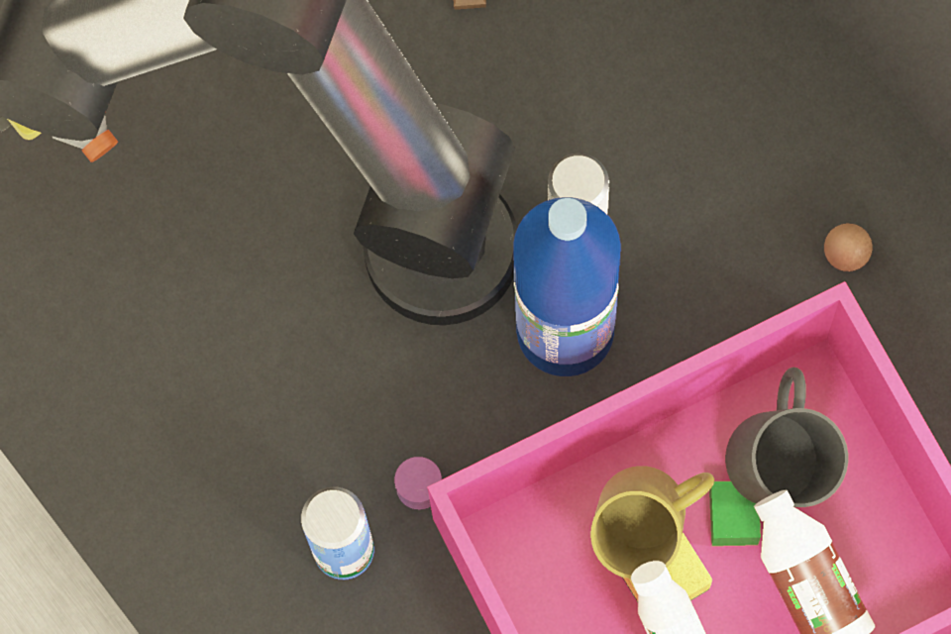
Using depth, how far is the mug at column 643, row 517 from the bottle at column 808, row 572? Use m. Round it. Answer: ~0.2 meters.
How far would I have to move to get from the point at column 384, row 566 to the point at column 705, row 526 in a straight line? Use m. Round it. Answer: ~0.3 meters.
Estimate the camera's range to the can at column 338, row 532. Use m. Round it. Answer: ~2.3 meters.
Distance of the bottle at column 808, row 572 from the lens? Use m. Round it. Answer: ~2.3 meters.
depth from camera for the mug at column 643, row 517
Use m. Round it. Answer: ~2.4 meters.
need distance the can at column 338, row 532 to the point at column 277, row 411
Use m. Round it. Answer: ~0.2 meters.
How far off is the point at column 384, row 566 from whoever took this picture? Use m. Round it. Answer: ~2.4 meters.
